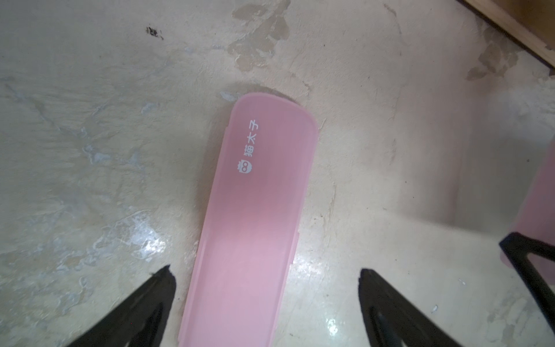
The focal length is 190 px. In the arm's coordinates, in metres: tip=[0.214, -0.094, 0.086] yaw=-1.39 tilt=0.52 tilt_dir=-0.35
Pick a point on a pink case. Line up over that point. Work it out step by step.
Pink case: at (249, 236)
Where the gripper would land: (250, 237)
Offset right in the picture ≈ 0.000 m
Offset up in the picture ≈ 0.000 m
Picture right, in the arm's axes = (cos(yaw), sin(yaw)) = (cos(-1.39), sin(-1.39)) = (0.180, -0.984)
Picture up, in the arm's axes = (-sin(yaw), cos(yaw)) = (0.984, 0.180)
Move = offset right · picture right + offset up · picture up = 0.000 · (0.180, -0.984) + 0.000 · (0.984, 0.180) = (0.000, 0.000) m
Target = tip + move = (0.214, -0.094) + (0.000, 0.000) = (0.214, -0.094) m
Distance to move = √(0.000² + 0.000²) = 0.000 m
Lined up to begin with (within 0.02 m)? 0.000 < 0.02, so yes
